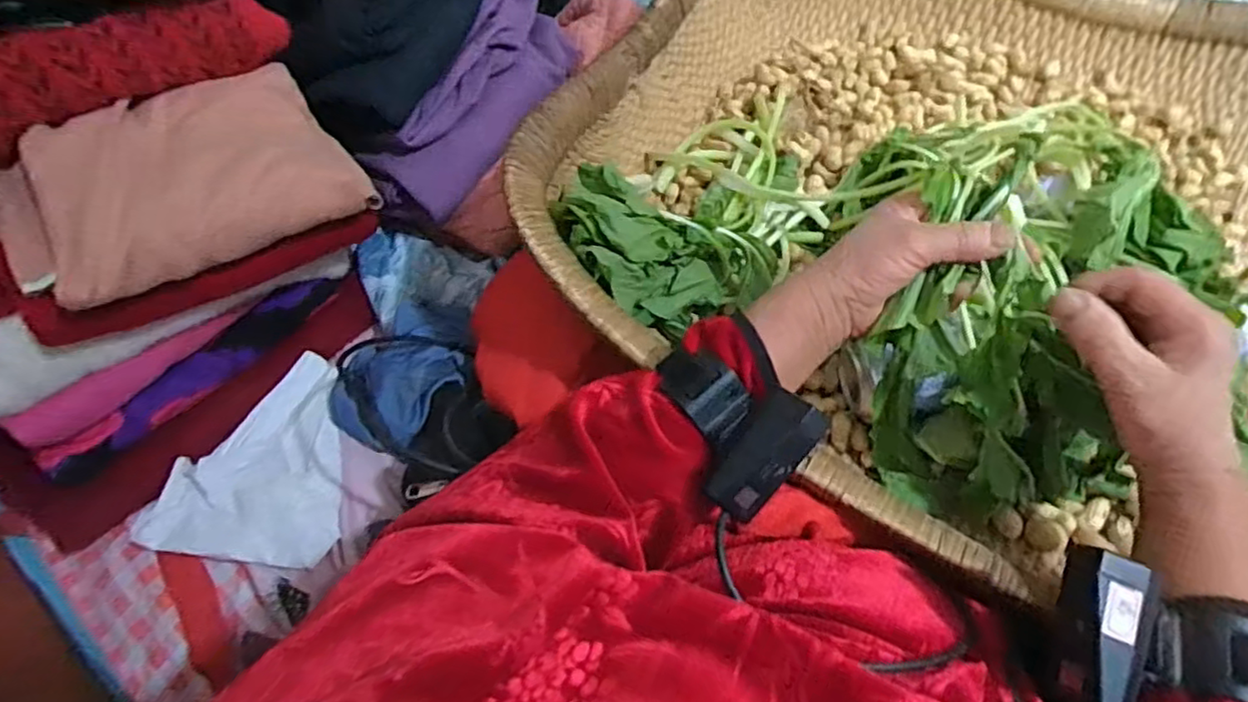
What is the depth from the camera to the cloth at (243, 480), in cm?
59.3
